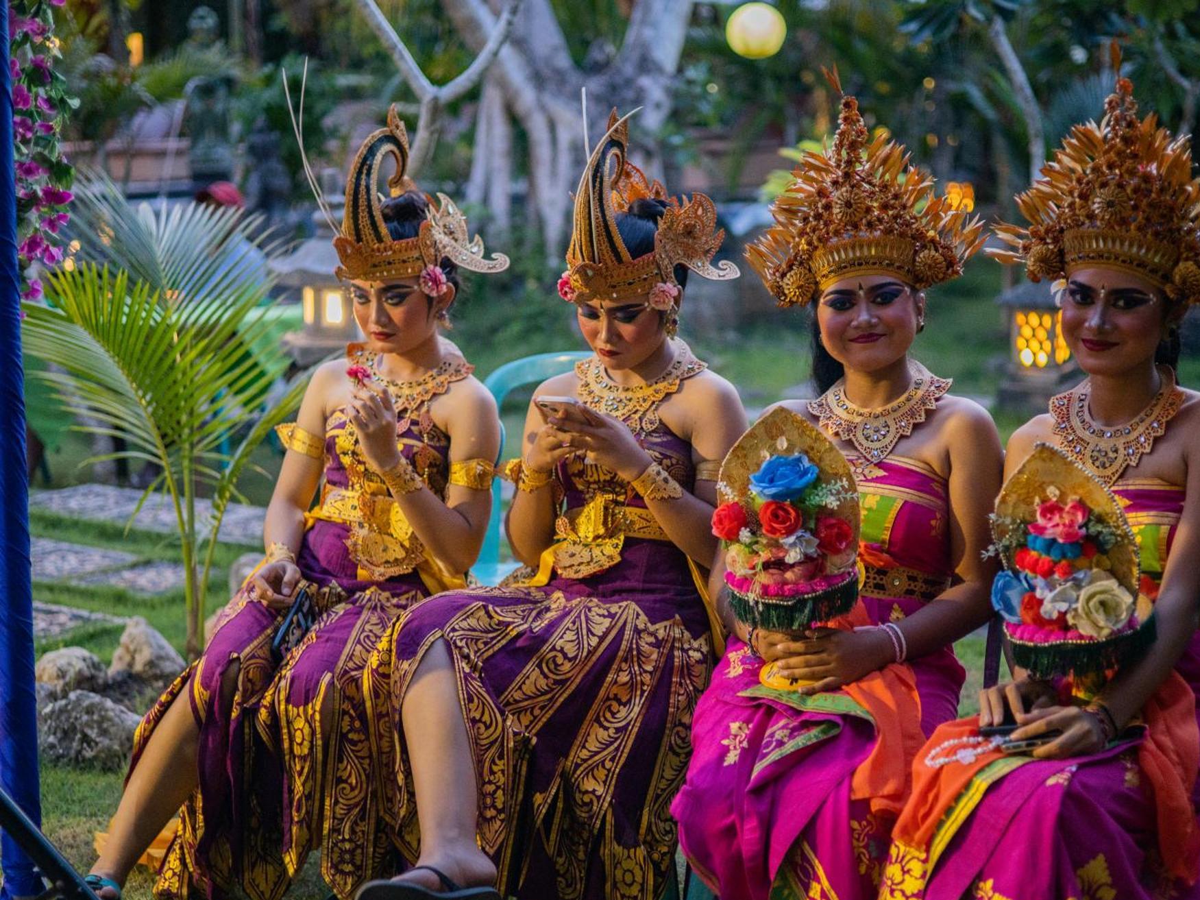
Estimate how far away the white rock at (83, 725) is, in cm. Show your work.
Opposite edges: (38, 720), (140, 720)
True size ≈ 31.4 cm
Apparent size = 140 − 38 = 102 px
Focal length ≈ 1430 px
Distance from the camera = focal length × true size / apparent size = 1430 × 31.4 / 102 = 440.2 cm
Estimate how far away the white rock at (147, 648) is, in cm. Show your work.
Opposite edges: (110, 665), (185, 665)
True size ≈ 26.6 cm
Apparent size = 185 − 110 = 75 px
Distance from the camera = focal length × true size / apparent size = 1430 × 26.6 / 75 = 507.2 cm
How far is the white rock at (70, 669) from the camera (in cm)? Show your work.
Opposite edges: (35, 672), (106, 672)
True size ≈ 24.0 cm
Apparent size = 106 − 35 = 71 px
Distance from the camera = focal length × true size / apparent size = 1430 × 24.0 / 71 = 483.4 cm
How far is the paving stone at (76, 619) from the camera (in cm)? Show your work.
Opposite edges: (32, 621), (126, 621)
True size ≈ 39.5 cm
Apparent size = 126 − 32 = 94 px
Distance from the camera = focal length × true size / apparent size = 1430 × 39.5 / 94 = 600.9 cm
